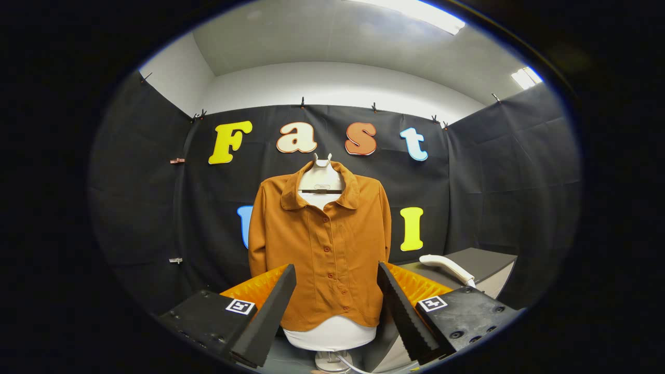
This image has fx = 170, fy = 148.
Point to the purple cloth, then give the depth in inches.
not in frame

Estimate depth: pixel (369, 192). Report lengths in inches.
20.9 in

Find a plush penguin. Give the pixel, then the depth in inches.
not in this picture

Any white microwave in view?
no

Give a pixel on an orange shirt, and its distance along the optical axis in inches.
(325, 249), 18.2 in

